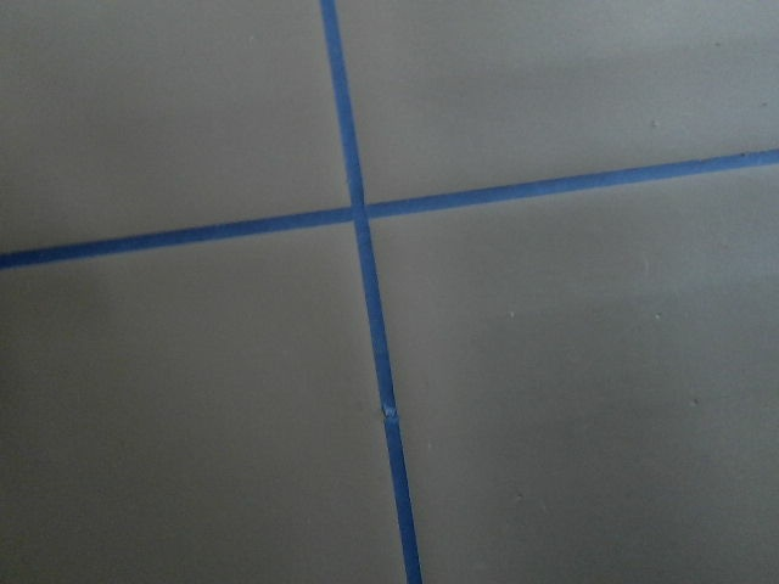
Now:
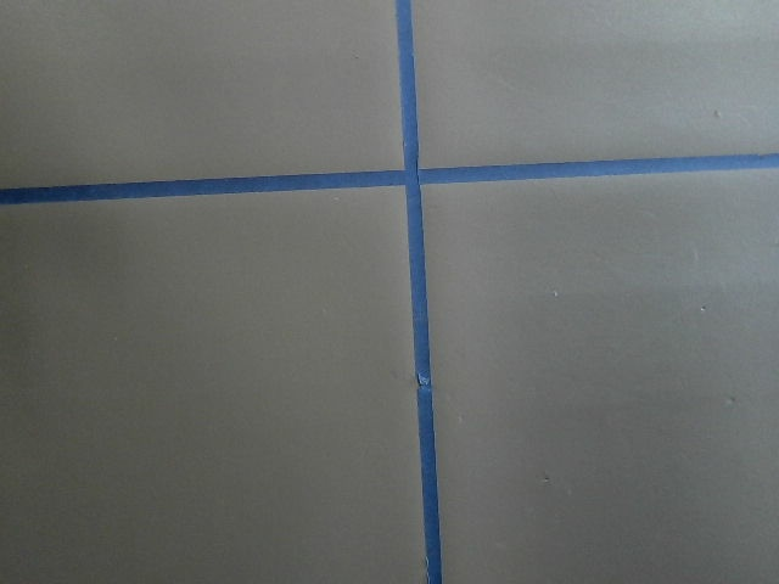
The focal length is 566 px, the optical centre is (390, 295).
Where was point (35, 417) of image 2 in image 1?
[9, 483]
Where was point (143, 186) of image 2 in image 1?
[95, 246]
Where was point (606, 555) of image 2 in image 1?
[585, 566]
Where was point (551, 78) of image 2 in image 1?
[488, 104]
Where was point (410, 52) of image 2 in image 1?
[347, 91]
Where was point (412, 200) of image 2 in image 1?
[361, 235]
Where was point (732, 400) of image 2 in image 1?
[694, 403]
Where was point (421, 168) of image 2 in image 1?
[367, 203]
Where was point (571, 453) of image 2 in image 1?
[541, 469]
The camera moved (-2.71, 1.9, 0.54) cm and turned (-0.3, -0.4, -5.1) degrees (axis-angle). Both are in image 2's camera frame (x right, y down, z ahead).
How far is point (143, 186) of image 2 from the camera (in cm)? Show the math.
Same point in image 1: (95, 246)
Lens distortion: small
Corrected for the turn = (95, 246) rotated by (0.3, 0.4, 5.1) degrees = (105, 217)
Parallax in x = 105 − 143 = -38 px
Pixels from centre = 105 − 390 = -285 px
Depth = (focal length × move right − pixels from centre × move ahead) ÷ parallax = (566 × (-2.71) − (-285) × 0.54) ÷ (-38) = (-1533.86 − (-153.9)) ÷ (-38) = -1379.96 ÷ (-38) = 36.3 cm
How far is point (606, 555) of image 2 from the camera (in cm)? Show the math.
Same point in image 1: (585, 566)
Lens distortion: small
Corrected for the turn = (585, 566) rotated by (0.3, 0.4, 5.1) degrees = (564, 579)
Parallax in x = 564 − 606 = -42 px
Pixels from centre = 564 − 390 = 174 px
Depth = (focal length × move right − pixels from centre × move ahead) ÷ parallax = (566 × (-2.71) − 174 × 0.54) ÷ (-42) = (-1533.86 − 93.96) ÷ (-42) = -1627.82 ÷ (-42) = 38.8 cm
